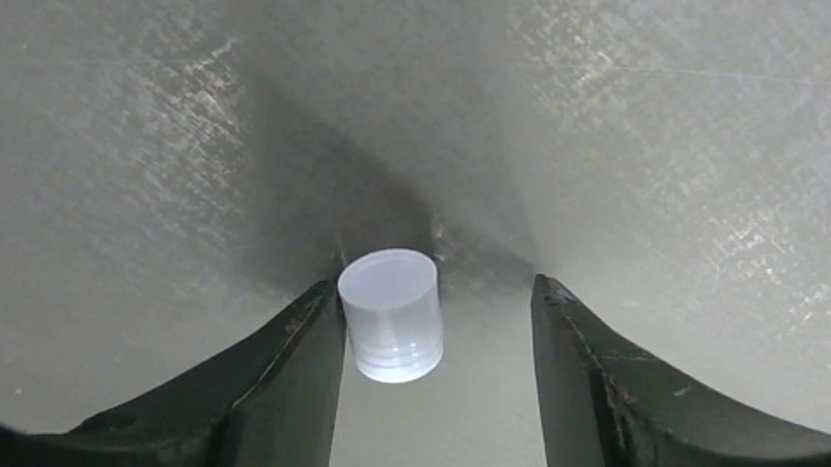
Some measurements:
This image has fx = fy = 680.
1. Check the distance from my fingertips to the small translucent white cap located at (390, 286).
about 1.7 cm
